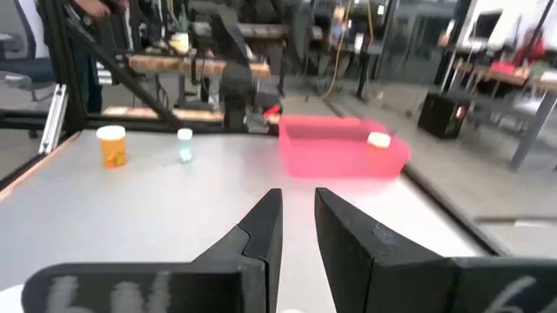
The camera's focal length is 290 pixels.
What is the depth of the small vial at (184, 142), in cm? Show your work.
Actual size ~ 7.1 cm
Opposite edges: (184, 129), (184, 162)
Size in the image = 162 - 129 = 33 px
Depth = focal length * actual size / size in the image = 290 * 7.1 / 33 = 62.4 cm
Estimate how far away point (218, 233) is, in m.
0.42
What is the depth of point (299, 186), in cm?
54.7
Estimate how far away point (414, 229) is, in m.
0.45
